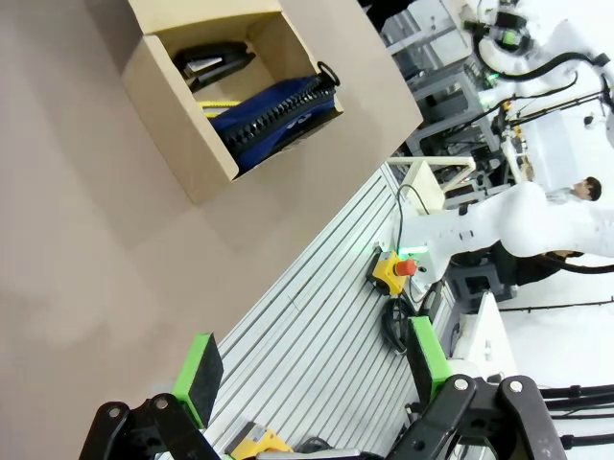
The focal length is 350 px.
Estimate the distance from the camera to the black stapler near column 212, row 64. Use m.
0.410m
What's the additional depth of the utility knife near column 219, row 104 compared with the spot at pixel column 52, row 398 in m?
0.188m
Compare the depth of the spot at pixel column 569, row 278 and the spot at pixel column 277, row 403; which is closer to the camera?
the spot at pixel column 277, row 403
